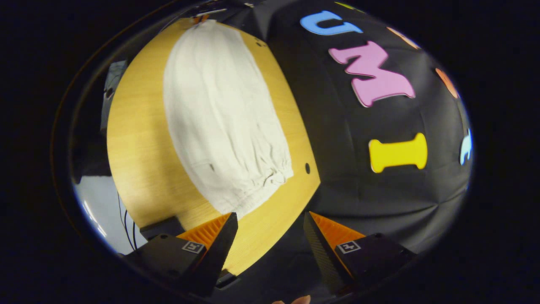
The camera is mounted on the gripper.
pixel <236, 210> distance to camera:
9.2 inches
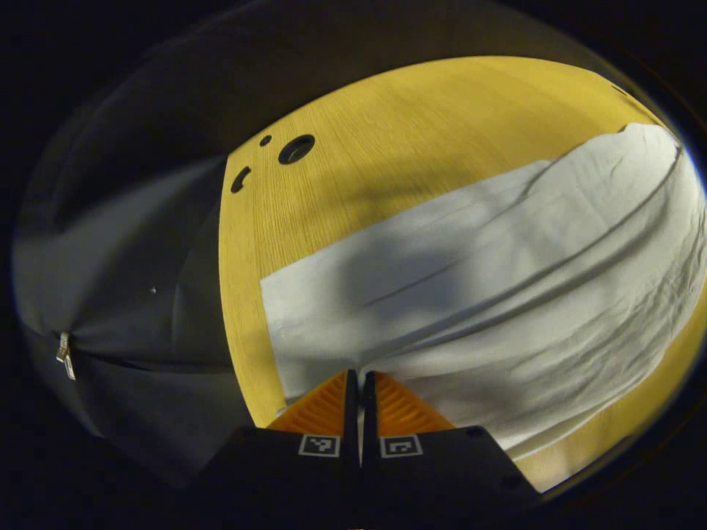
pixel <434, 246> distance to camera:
5.6 inches
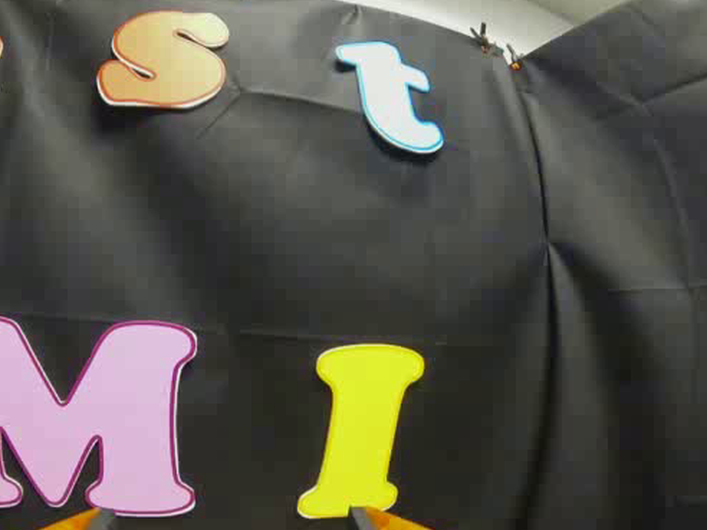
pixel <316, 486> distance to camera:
22.4 inches
